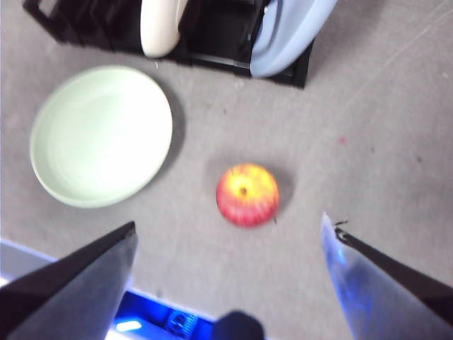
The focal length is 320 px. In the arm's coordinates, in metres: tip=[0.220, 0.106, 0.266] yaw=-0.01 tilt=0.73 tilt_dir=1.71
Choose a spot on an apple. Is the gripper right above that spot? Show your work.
Apple: at (248, 196)
Spot straight below the gripper: (257, 265)
Offset right in the picture ~ -0.006 m
Offset up in the picture ~ 0.067 m
Picture right, in the arm's axes = (cos(yaw), sin(yaw)) = (cos(-0.01), sin(-0.01)) = (1.000, -0.010)
Picture up, in the arm's axes = (-sin(yaw), cos(yaw)) = (0.010, 1.000)
Move = offset right * picture right + offset up * picture up = -0.006 * (1.000, -0.010) + 0.067 * (0.010, 1.000) = (-0.005, 0.067) m
New position = tip + move = (0.220, 0.106) + (-0.005, 0.067) = (0.215, 0.173) m
Length of the move = sqrt((-0.005)**2 + 0.067**2) = 0.067 m
Lined up (within 0.02 m)? 0.067 >= 0.02, so no
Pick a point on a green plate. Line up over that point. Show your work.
Green plate: at (102, 129)
Spot straight below the gripper: (257, 265)
Offset right in the picture ~ -0.214 m
Offset up in the picture ~ 0.183 m
Picture right, in the arm's axes = (cos(yaw), sin(yaw)) = (cos(-0.01), sin(-0.01)) = (1.000, -0.010)
Picture up, in the arm's axes = (-sin(yaw), cos(yaw)) = (0.010, 1.000)
Move = offset right * picture right + offset up * picture up = -0.214 * (1.000, -0.010) + 0.183 * (0.010, 1.000) = (-0.212, 0.185) m
New position = tip + move = (0.220, 0.106) + (-0.212, 0.185) = (0.008, 0.291) m
Length of the move = sqrt((-0.212)**2 + 0.185**2) = 0.281 m
Lined up already (within 0.02 m)? 0.281 >= 0.02, so no
